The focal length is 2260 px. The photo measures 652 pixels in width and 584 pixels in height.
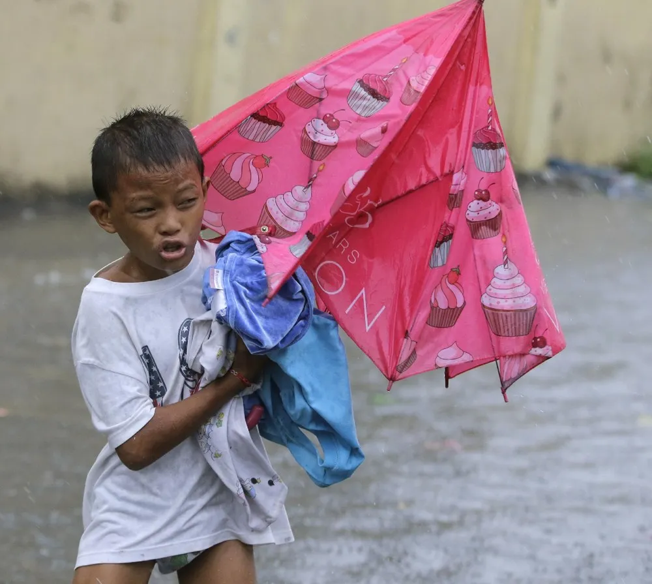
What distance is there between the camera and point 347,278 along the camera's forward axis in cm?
499

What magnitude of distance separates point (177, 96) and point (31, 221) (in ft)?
9.57

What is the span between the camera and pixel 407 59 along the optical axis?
4945 mm

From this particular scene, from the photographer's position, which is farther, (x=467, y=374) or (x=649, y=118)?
(x=649, y=118)

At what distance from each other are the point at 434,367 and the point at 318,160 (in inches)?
21.4

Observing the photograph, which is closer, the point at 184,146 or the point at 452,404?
the point at 184,146

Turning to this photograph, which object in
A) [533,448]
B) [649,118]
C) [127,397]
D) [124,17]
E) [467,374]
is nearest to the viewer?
[127,397]

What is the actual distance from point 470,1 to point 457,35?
0.40ft

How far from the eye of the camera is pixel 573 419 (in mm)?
10297

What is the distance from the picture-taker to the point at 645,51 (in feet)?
96.3

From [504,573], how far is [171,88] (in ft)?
44.2

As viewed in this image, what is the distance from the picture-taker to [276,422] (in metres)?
4.89

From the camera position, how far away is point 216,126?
5219 millimetres

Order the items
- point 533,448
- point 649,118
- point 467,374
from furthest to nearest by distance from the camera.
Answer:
point 649,118 > point 467,374 > point 533,448

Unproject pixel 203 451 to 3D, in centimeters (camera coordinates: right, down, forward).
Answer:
(-25, 33, 470)

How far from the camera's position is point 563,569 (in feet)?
24.4

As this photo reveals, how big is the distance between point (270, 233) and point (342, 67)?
408 mm

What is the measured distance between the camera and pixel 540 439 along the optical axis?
9.77 metres

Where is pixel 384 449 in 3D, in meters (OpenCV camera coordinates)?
(0.24, 0.66, 9.43)

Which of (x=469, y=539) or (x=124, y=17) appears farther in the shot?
(x=124, y=17)

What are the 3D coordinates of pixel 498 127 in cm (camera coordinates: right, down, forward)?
(39, -37, 509)

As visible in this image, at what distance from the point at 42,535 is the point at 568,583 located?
181 cm

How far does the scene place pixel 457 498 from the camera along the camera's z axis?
8.48 metres
